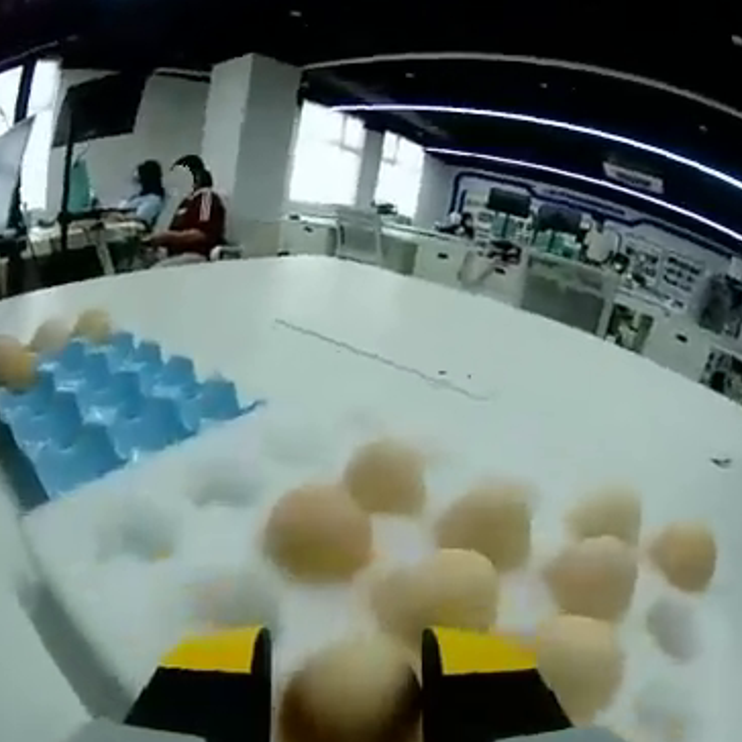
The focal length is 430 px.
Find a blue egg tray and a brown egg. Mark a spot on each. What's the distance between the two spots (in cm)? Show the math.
Blue egg tray: pixel (84, 406), depth ~ 23.4 cm
Brown egg: pixel (314, 533), depth ~ 15.2 cm
Gap across the image ~ 16.2 cm
Depth gap = 23.4 - 15.2 = 8.2 cm
Distance = sqrt(gap across the image**2 + depth gap**2) = sqrt(16.2**2 + 8.2**2) = 18.2 cm
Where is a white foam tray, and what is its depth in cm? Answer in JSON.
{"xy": [151, 557], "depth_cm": 14.5}
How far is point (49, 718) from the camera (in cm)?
10.2
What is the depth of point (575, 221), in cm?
457.0
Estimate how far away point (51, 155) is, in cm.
284.5
